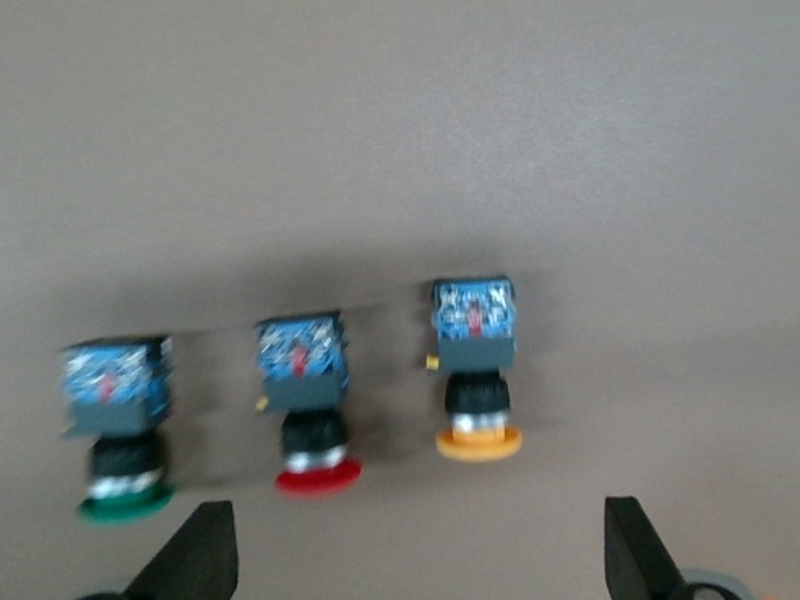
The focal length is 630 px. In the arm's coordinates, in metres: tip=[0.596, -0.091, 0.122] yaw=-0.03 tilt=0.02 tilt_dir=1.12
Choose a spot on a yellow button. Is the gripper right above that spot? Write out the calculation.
Yellow button: at (477, 360)
Going straight down, the gripper lands at: (433, 375)
Gap right in the image: about 0.020 m
Gap up in the image: about 0.014 m
Image right, in the arm's axes = (cos(yaw), sin(yaw)) = (cos(-0.03), sin(-0.03)) = (1.000, -0.030)
Image up, in the arm's axes = (-sin(yaw), cos(yaw)) = (0.030, 1.000)
Move = gap right * image right + gap up * image up = 0.020 * (1.000, -0.030) + 0.014 * (0.030, 1.000) = (0.020, 0.013) m
Goal = tip + move = (0.596, -0.091) + (0.020, 0.013) = (0.616, -0.078) m
Distance to move = sqrt(0.020^2 + 0.013^2) = 0.024 m
Lined up (within 0.02 m)? 0.024 >= 0.02, so no
